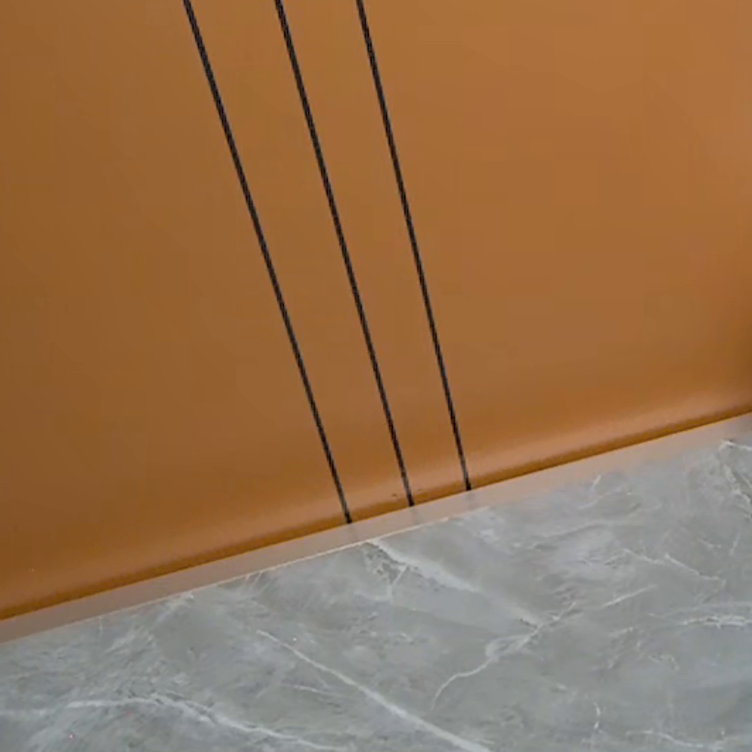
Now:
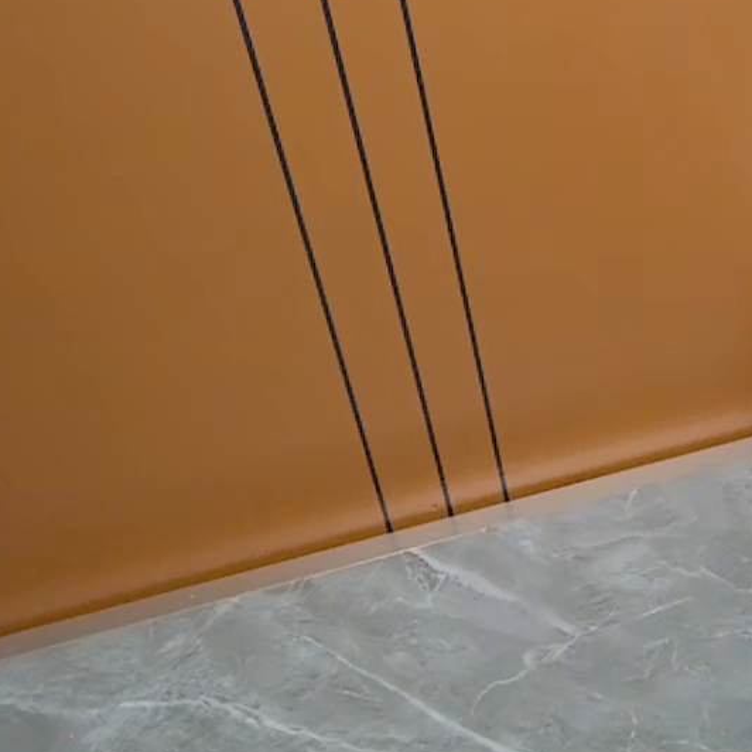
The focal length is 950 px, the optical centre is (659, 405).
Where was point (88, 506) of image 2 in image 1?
[33, 501]
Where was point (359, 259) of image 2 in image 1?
[312, 244]
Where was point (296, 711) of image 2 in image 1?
[251, 708]
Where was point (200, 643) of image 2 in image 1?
[151, 640]
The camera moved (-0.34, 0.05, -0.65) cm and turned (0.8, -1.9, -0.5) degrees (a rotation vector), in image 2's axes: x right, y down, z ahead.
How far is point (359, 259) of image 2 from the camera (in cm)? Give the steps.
In image 1: (312, 244)
Lens distortion: small, but non-square pixels can throw off triangulation
Depth by eye ≈ 50.2 cm
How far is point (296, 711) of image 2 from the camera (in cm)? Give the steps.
In image 1: (251, 708)
Lens distortion: small, but non-square pixels can throw off triangulation
Depth by eye ≈ 45.1 cm
